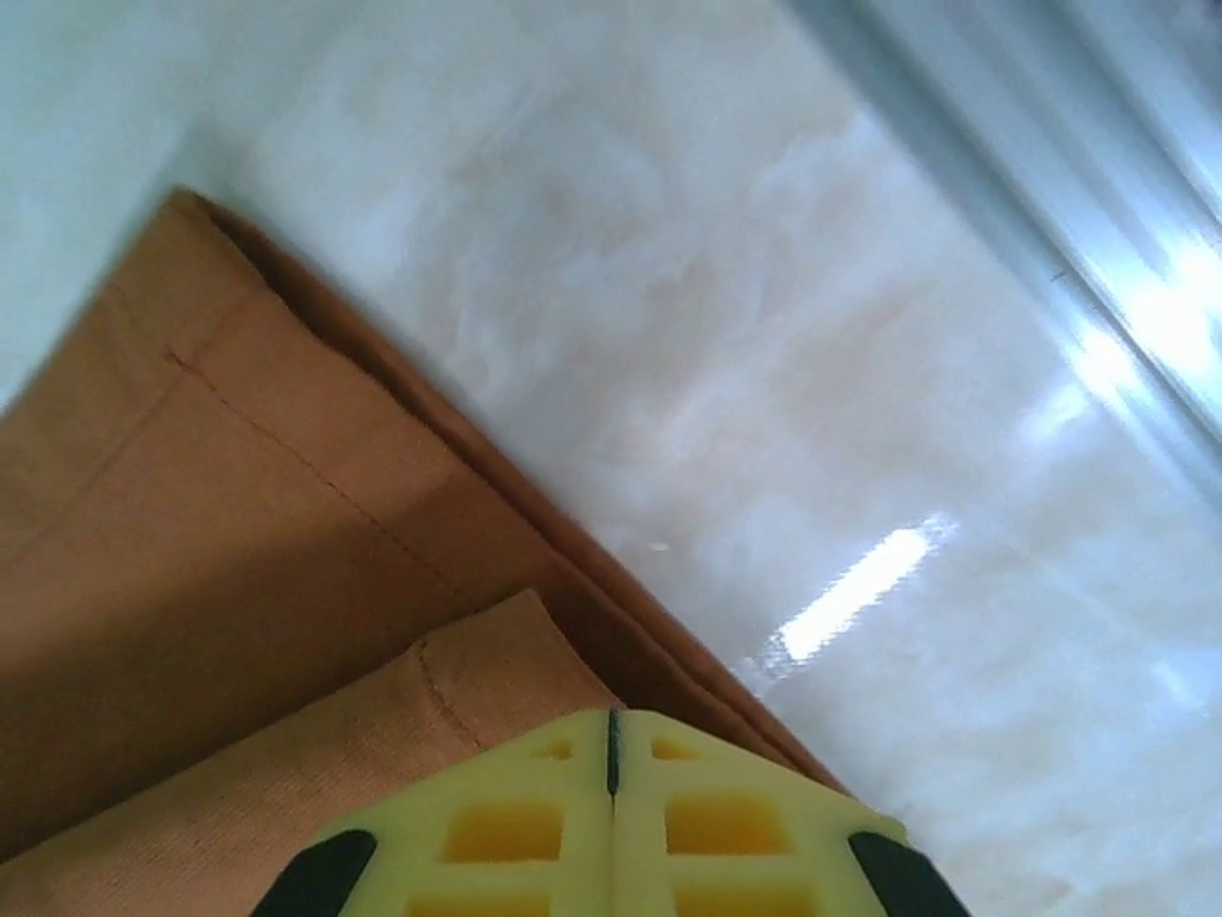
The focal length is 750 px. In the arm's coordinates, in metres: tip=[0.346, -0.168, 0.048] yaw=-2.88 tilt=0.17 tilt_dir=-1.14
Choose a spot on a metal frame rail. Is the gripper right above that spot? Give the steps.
Metal frame rail: at (1070, 230)
Spot straight below the gripper: (620, 607)
Gap right in the image ≈ 0.071 m
Gap up in the image ≈ 0.063 m
Image right, in the arm's axes = (cos(yaw), sin(yaw)) = (cos(-2.88), sin(-2.88)) = (-0.966, -0.259)
Image up, in the arm's axes = (-sin(yaw), cos(yaw)) = (0.259, -0.966)
Move = gap right * image right + gap up * image up = 0.071 * (-0.966, -0.259) + 0.063 * (0.259, -0.966) = (-0.052, -0.079) m
Target = tip + move = (0.346, -0.168) + (-0.052, -0.079) = (0.294, -0.247) m
Distance to move = sqrt((-0.052)^2 + (-0.079)^2) = 0.095 m
Lined up (within 0.02 m)? 0.095 >= 0.02, so no
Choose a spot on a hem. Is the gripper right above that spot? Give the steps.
Hem: at (487, 658)
Spot straight below the gripper: (620, 607)
Gap right in the image ≈ -0.022 m
Gap up in the image ≈ -0.004 m
Image right, in the arm's axes = (cos(yaw), sin(yaw)) = (cos(-2.88), sin(-2.88)) = (-0.966, -0.259)
Image up, in the arm's axes = (-sin(yaw), cos(yaw)) = (0.259, -0.966)
Move = gap right * image right + gap up * image up = -0.022 * (-0.966, -0.259) + (-0.004) * (0.259, -0.966) = (0.020, 0.010) m
Target = tip + move = (0.346, -0.168) + (0.020, 0.010) = (0.366, -0.158) m
Distance to move = sqrt(0.020^2 + 0.010^2) = 0.022 m
Lined up (within 0.02 m)? 0.022 >= 0.02, so no
